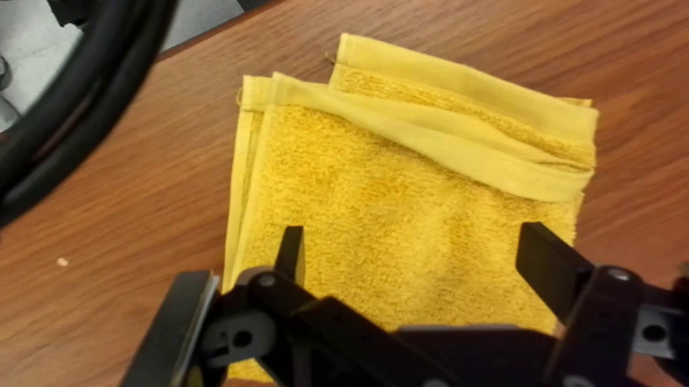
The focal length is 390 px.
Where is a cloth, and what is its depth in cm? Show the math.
Location: (405, 157)
Edge pixels: (235, 149), (574, 231)
Size in the image = √((574 − 235)² + (231 − 149)²) = 349 px
Physical size ≈ 18.8 cm
Depth = focal length × physical size ÷ size in the image = 390 × 18.8 ÷ 349 = 21.0 cm
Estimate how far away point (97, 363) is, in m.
0.228
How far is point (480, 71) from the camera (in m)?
0.207
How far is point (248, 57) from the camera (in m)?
0.204
